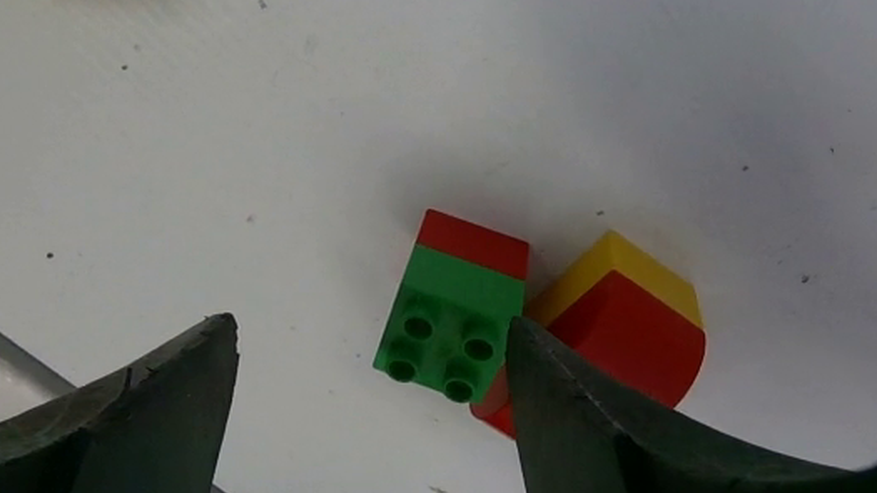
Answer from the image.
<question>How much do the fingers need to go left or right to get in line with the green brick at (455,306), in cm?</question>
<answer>2.1 centimeters right</answer>
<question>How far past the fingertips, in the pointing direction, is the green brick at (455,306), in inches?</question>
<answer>0.5 inches</answer>
